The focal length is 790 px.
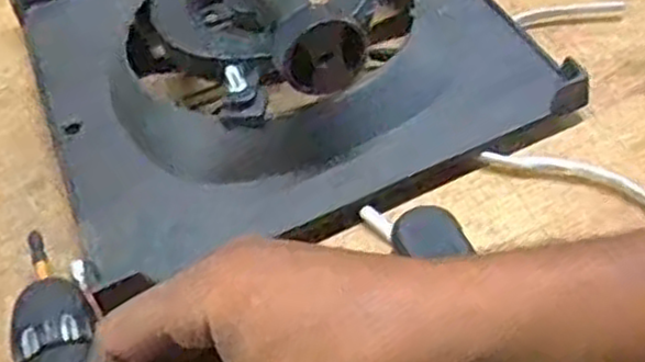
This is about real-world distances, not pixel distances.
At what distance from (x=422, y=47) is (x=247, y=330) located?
288mm

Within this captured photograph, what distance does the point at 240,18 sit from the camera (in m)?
0.499

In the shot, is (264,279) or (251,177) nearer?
(264,279)

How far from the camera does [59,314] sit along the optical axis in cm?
40.3

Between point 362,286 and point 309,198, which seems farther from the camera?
point 309,198

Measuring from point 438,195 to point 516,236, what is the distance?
2.09 inches

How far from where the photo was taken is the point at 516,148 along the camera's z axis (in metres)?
0.470

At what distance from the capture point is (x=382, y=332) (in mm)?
262

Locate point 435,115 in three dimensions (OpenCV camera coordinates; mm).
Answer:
(69, -40, 477)

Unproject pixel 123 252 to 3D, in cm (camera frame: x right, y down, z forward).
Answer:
(-10.2, 3.7, 45.7)

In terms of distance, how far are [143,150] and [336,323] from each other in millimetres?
269

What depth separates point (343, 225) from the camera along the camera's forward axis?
0.449 metres

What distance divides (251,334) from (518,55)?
305 mm

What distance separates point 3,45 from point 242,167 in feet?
0.832

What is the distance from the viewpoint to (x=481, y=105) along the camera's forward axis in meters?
0.478

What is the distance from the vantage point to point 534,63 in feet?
1.622

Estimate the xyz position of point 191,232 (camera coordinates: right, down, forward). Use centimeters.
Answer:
(-6.8, 2.7, 45.7)

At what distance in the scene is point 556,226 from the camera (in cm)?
43.3

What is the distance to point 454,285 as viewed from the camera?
0.267 m

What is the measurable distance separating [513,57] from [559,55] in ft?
0.132
